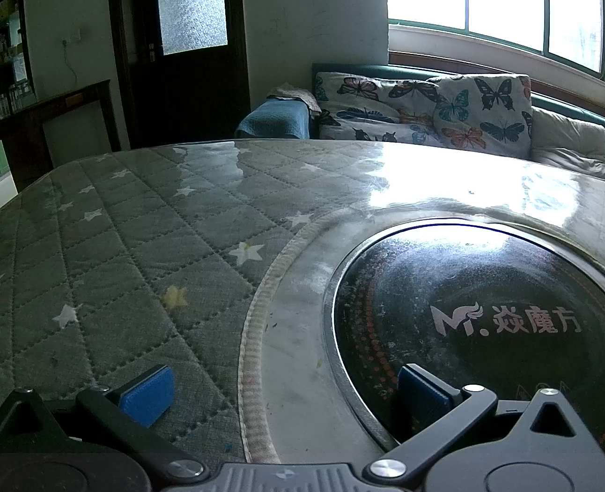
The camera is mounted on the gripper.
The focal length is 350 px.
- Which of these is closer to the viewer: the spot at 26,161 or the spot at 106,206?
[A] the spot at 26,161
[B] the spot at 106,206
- B
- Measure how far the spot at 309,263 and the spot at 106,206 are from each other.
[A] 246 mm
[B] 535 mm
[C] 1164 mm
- A
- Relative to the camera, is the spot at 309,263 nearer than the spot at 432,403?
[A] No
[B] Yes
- A
